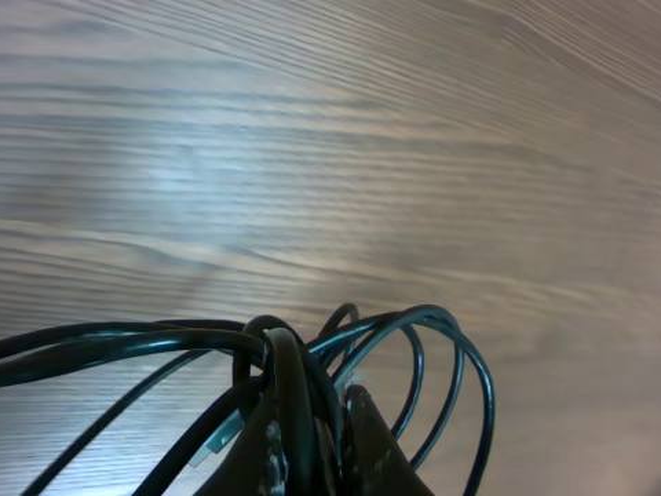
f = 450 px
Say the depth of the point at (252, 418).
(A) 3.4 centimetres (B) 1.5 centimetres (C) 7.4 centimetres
(C)
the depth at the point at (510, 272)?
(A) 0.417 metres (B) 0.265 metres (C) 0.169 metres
(A)
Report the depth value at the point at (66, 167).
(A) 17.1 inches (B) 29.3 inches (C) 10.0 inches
(C)
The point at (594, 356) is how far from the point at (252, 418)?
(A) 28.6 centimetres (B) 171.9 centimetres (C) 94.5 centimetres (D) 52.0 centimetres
(D)
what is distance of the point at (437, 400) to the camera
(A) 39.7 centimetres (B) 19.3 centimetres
(A)
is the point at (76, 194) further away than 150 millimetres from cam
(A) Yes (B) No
(A)
